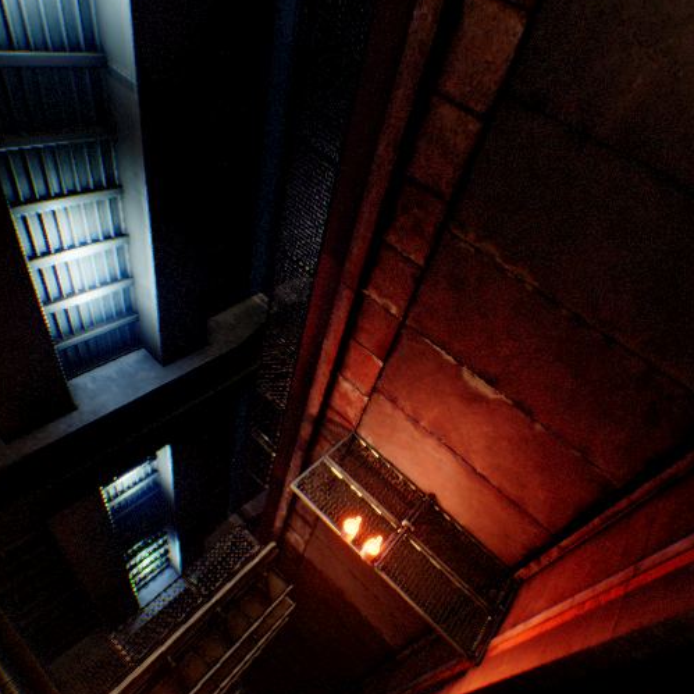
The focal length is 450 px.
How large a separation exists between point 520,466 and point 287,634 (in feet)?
67.6

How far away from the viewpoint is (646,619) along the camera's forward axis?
169 inches

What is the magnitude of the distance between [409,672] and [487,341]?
10.6 meters

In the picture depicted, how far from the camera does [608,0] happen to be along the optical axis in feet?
14.7

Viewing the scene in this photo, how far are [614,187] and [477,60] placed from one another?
91.9 inches

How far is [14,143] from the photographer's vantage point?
38.1 ft

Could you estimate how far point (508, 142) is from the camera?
5759mm

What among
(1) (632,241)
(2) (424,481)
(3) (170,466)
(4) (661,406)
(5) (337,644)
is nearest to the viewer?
(1) (632,241)

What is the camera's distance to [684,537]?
4651 millimetres

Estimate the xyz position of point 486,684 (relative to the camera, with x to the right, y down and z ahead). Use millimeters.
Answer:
(2260, 5450, 6888)

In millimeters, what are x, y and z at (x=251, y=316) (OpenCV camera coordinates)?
(-4489, -1449, 21871)

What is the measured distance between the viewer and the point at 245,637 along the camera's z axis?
55.2ft

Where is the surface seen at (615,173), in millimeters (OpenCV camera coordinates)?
(3209, -2070, 5077)

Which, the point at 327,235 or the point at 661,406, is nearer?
the point at 661,406

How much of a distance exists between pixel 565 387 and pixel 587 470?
1585 millimetres

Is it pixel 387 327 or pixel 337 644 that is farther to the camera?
pixel 337 644

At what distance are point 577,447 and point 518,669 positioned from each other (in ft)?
11.2

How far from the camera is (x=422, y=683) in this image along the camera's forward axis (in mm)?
10231

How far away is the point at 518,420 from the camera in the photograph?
7542 mm

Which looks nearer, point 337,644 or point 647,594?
point 647,594

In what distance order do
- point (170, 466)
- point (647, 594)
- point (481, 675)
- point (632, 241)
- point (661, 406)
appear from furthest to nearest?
point (170, 466) > point (481, 675) > point (661, 406) > point (632, 241) > point (647, 594)

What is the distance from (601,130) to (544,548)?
742 cm

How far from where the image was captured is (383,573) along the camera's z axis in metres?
8.71
